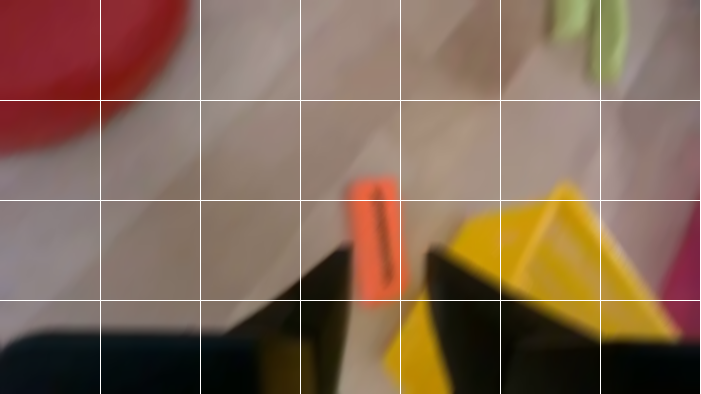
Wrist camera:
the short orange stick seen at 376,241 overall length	5.6 centimeters
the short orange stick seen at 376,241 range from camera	15.9 centimeters
